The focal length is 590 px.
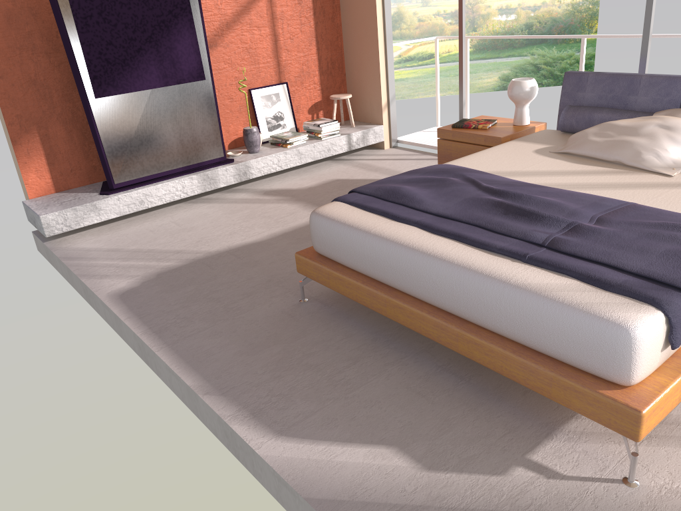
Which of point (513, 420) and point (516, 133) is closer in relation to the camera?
point (513, 420)

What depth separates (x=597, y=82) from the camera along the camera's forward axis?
4083 mm

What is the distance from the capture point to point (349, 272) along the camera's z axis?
3.02m

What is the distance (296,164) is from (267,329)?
296cm

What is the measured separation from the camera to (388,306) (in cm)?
278

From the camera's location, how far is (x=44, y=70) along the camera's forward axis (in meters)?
4.75

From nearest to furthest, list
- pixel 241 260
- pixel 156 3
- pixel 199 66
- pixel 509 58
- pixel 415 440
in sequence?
pixel 415 440, pixel 241 260, pixel 156 3, pixel 199 66, pixel 509 58

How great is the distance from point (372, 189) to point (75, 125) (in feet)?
10.1

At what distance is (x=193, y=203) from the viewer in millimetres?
5343

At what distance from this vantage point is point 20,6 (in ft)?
14.9

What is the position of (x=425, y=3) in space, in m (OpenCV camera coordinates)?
(3.11, -9.16, 21.47)

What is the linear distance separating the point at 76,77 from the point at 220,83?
150cm

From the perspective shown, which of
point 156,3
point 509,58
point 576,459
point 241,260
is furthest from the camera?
point 509,58

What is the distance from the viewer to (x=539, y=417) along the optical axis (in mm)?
2356

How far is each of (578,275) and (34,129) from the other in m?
4.43

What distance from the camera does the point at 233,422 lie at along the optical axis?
2.50 m

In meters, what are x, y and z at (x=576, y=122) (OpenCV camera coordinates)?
(1.63, -0.92, 4.06)

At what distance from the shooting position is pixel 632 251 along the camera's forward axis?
229 centimetres

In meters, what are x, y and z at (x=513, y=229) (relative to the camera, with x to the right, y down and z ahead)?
(0.76, -0.12, 2.59)

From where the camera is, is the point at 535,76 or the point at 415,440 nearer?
the point at 415,440

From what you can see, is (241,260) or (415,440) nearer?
(415,440)

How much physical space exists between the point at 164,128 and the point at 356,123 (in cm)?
235

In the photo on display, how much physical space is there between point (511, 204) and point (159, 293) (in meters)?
2.20
